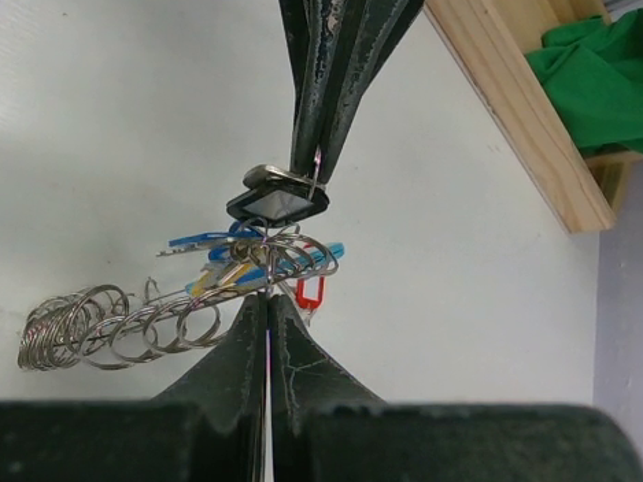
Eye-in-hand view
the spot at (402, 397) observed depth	0.437m
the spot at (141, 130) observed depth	0.313m
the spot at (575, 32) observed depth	0.642m
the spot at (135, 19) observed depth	0.318m
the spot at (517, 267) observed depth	0.573m
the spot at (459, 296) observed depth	0.503m
